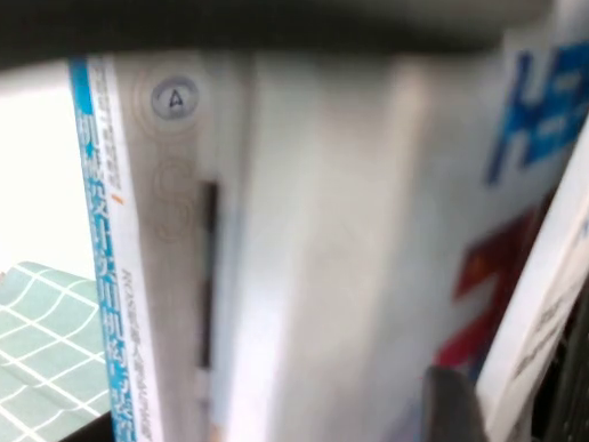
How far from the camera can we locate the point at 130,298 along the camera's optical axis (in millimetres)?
201

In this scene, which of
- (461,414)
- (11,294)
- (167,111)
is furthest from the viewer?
(11,294)

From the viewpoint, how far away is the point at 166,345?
0.204 m

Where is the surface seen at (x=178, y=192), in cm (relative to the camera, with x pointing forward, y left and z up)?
(19.2, 3.2, 0.8)

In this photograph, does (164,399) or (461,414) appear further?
(164,399)

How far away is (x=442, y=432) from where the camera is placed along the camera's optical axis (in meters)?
0.090

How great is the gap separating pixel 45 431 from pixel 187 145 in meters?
0.331

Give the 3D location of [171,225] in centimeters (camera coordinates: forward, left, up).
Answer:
(19.3, 3.4, -0.1)

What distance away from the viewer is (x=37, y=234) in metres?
0.684

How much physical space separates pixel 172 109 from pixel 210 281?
2.14 inches

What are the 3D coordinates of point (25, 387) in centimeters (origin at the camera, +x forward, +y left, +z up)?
(50.0, 19.1, -11.9)

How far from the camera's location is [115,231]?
19.7 cm

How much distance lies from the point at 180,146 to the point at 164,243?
0.028 meters

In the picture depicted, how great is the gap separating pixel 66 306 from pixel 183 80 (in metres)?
0.472

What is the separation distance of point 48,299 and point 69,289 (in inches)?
0.81

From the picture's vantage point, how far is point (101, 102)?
182 millimetres

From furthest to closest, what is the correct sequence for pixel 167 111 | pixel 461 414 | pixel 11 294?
1. pixel 11 294
2. pixel 167 111
3. pixel 461 414

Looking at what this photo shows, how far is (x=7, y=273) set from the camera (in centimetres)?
68.3

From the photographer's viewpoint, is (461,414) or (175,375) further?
(175,375)

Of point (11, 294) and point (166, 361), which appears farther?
point (11, 294)

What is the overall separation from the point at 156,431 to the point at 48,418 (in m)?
0.283

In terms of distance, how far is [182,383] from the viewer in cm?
21.3

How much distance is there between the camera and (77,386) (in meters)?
0.496
